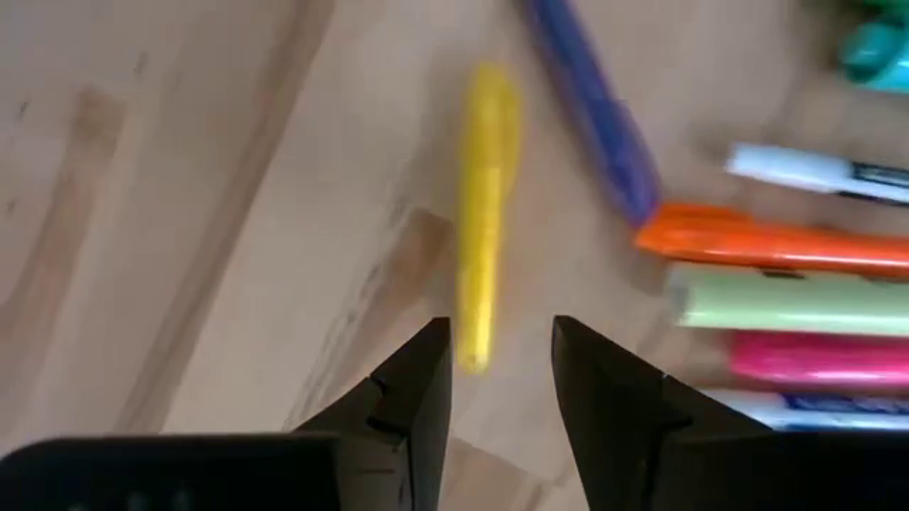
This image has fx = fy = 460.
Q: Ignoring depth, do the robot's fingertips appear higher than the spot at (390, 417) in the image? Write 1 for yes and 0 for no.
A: 1.
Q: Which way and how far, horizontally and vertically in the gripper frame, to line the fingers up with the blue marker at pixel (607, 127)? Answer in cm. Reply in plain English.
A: Aligning the claw with the blue marker at pixel (607, 127) in the gripper's frame takes 3.0 cm to the right and 4.4 cm up.
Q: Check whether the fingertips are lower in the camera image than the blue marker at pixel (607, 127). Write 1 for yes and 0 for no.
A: 1.
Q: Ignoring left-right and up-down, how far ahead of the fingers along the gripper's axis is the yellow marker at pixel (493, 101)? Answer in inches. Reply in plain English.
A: The gripper's remaining advance to be level with the yellow marker at pixel (493, 101) is 1.6 in.
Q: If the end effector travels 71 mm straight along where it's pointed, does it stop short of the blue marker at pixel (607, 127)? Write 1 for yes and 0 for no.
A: 0
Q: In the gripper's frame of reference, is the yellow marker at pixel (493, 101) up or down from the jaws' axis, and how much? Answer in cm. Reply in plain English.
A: The TCP, moving up or down in the end effector's frame to center on the yellow marker at pixel (493, 101), needs to go 5.1 cm up.
